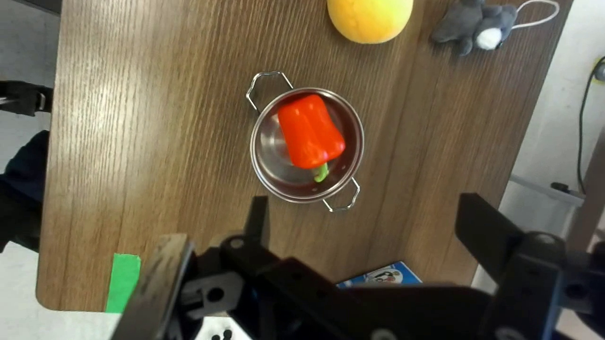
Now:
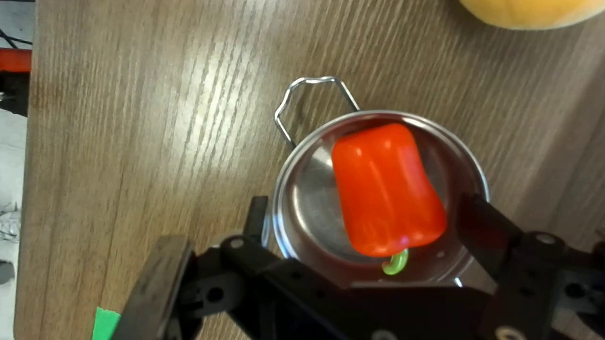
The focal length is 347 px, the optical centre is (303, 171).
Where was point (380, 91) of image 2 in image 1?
[300, 78]
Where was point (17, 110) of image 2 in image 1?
[23, 112]
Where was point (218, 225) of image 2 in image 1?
[206, 174]
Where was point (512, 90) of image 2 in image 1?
[366, 74]
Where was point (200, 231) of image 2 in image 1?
[193, 181]
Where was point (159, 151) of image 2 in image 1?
[161, 128]
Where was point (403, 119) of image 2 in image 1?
[318, 91]
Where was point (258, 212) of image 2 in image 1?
on the gripper
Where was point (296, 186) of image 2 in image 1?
[257, 140]
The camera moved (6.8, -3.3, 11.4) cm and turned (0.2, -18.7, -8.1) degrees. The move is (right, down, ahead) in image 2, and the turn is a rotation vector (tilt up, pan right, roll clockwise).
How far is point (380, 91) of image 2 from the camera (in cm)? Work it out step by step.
Same point in image 1: (300, 78)
Lens distortion: small
With the camera's turn undone = (300, 78) rotated by (-0.2, 18.7, 8.1) degrees = (431, 83)
Shift in x = 431 - 380 = 51 px
Pixels from centre = 431 - 303 = 128 px
Depth = (focal length × move right - pixels from centre × move ahead) / shift = (347 × 6.8 - 128 × 11.4) / 51 = (2359.6 - 1459.2) / 51 = 900.4 / 51 = 17.7 cm
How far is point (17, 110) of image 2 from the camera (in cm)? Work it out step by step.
Same point in image 1: (23, 112)
Lens distortion: small
With the camera's turn undone = (23, 112) rotated by (-0.2, 18.7, 8.1) degrees = (184, 98)
Shift in x = 184 - 17 = 167 px
Pixels from centre = 184 - 303 = -119 px
Depth = (focal length × move right - pixels from centre × move ahead) / shift = (347 × 6.8 - (-119) × 11.4) / 167 = (2359.6 - (-1356.6)) / 167 = 3716.2 / 167 = 22.3 cm
